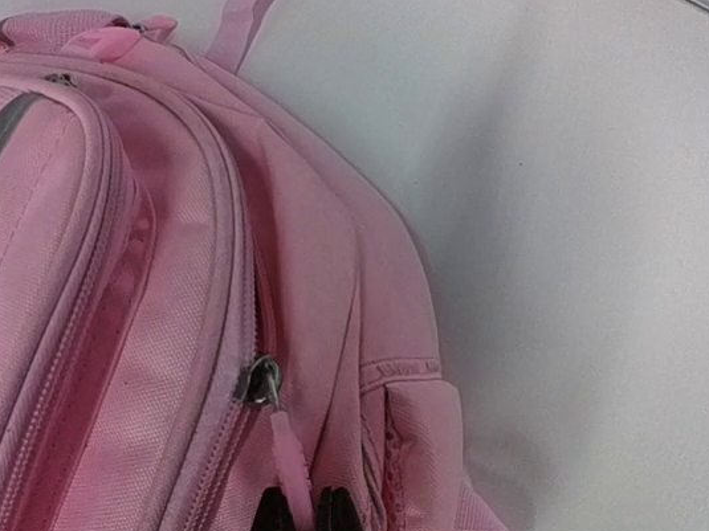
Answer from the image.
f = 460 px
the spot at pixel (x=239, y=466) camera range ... 10.9 centimetres
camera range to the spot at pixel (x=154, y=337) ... 11.2 centimetres
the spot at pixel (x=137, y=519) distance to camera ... 9.6 centimetres
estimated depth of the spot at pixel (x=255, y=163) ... 16.9 centimetres
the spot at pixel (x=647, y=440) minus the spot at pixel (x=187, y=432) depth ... 4.8 centimetres
